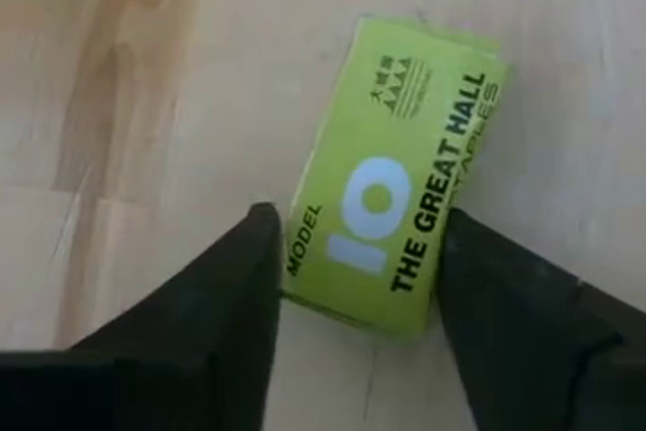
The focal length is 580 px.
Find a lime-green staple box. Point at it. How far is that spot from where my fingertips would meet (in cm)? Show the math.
Where the fingertips would meet: pixel (359, 233), depth ≈ 11.0 cm
Lime-green staple box: pixel (421, 81), depth ≈ 9.8 cm
Forward = object depth - fingertip depth = 9.8 - 11.0 = -1.2 cm
Right of the fingertips ≈ 0.9 cm
Down from the fingertips ≈ -2.8 cm
Distance = sqrt(forward^2 + right^2 + down^2) = sqrt((-1.2)^2 + 0.9^2 + (-2.8)^2) = 3.2 cm
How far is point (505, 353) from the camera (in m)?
0.076
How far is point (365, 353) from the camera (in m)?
0.113
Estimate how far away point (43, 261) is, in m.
0.125
